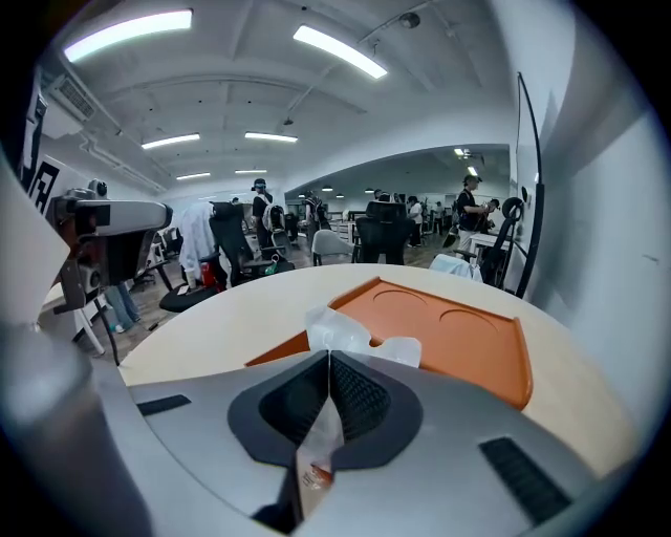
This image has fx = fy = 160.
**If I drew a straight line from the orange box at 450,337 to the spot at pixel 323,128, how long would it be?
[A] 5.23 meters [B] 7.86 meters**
A

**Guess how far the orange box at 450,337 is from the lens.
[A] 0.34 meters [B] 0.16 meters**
B

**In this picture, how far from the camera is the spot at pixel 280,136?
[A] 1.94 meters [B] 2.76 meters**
B

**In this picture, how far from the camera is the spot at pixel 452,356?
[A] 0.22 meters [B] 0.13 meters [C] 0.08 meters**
B

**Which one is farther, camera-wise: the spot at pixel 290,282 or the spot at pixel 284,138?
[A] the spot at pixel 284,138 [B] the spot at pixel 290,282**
A

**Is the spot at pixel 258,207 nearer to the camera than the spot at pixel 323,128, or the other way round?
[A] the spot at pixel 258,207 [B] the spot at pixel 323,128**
A

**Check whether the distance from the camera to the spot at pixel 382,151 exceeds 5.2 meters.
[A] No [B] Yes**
A

